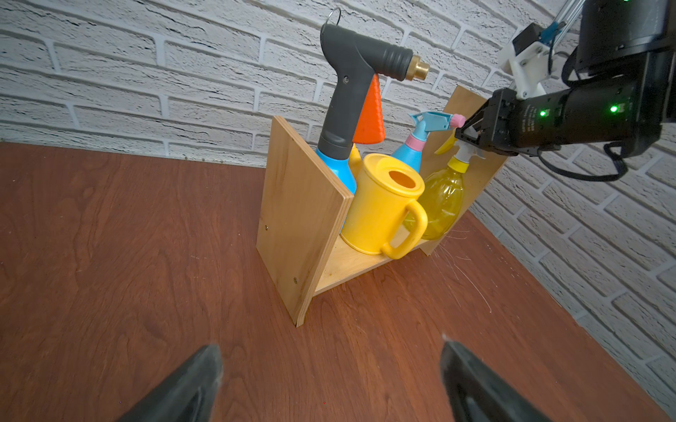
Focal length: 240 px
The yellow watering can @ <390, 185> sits 23.9 centimeters from the gripper's fingertips.
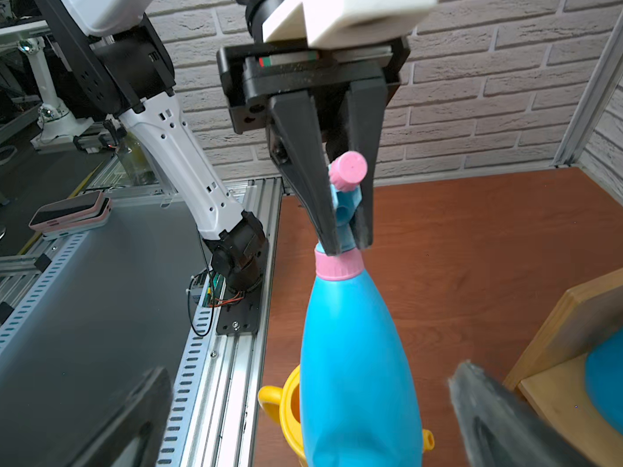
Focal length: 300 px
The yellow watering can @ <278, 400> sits 27.1 centimeters from the gripper's fingertips.
